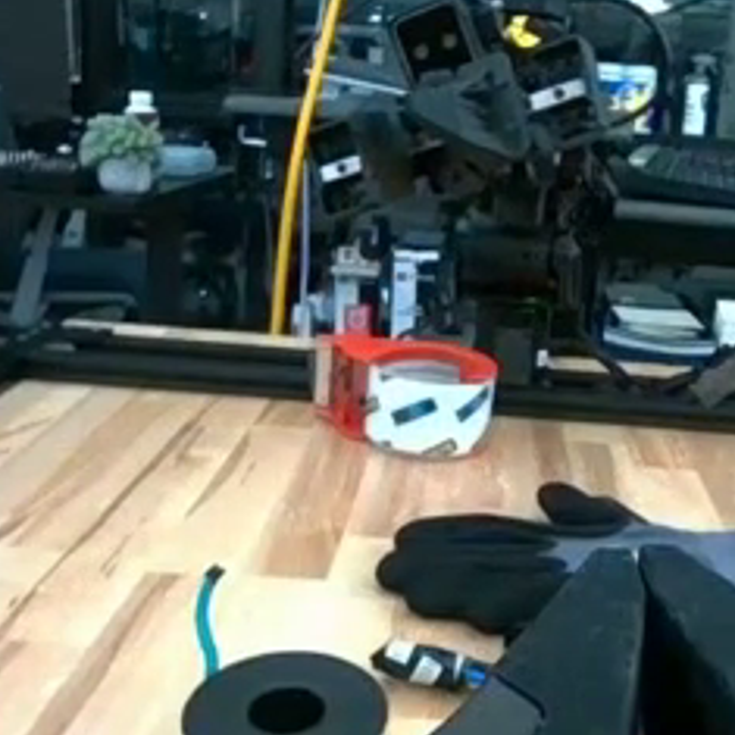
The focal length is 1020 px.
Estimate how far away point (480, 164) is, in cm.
56.0
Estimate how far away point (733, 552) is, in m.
0.53
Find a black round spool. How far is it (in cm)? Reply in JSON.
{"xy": [283, 717], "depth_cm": 34.9}
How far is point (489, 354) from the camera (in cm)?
75.7
